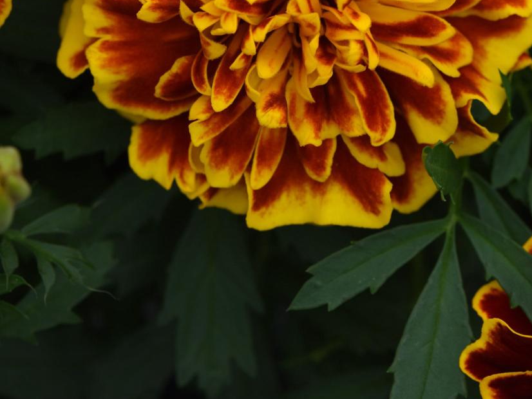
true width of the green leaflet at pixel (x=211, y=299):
1.2 centimeters
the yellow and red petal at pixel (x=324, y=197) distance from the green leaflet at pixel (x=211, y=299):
3.6 centimeters
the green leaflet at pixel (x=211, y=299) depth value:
20.5 centimeters
